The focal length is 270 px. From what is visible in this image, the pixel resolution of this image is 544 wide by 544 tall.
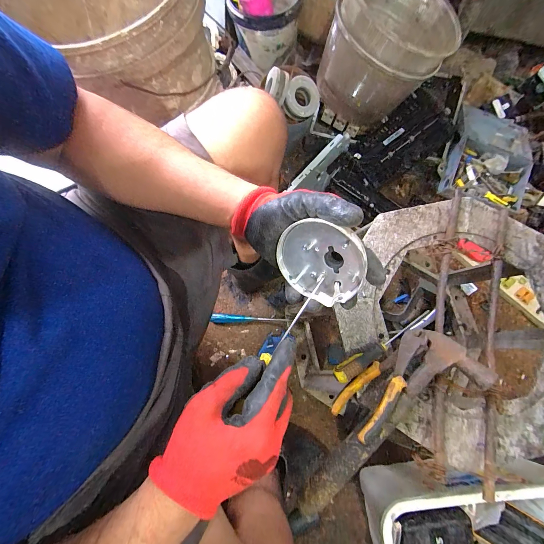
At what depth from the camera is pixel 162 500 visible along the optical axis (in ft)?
0.661

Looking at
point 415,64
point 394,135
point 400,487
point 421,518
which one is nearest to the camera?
point 421,518

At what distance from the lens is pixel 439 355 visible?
38.0cm

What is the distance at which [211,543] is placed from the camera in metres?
0.291

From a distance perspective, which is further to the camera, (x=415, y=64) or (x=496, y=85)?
(x=496, y=85)

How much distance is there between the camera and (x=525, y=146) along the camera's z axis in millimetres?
736

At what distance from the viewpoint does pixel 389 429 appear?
0.350 meters

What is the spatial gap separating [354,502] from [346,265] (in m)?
0.685

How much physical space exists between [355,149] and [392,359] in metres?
0.645

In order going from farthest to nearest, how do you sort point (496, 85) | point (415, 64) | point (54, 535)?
point (496, 85), point (415, 64), point (54, 535)

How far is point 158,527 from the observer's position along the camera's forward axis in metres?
0.198

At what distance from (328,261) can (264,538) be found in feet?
1.223

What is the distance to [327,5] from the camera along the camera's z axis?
802 millimetres

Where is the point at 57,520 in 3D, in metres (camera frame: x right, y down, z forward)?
(-0.200, 0.232, 0.248)

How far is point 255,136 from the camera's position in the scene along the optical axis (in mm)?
350

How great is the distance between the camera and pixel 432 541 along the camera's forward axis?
413 millimetres

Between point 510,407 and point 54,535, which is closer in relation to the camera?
point 54,535

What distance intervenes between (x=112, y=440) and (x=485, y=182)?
1.008m

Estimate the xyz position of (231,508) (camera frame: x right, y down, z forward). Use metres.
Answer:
(-0.060, 0.352, 0.397)

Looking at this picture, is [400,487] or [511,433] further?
[400,487]

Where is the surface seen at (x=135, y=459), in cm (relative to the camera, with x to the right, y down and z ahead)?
(-14.5, 19.9, 28.3)

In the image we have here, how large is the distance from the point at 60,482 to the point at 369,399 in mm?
364
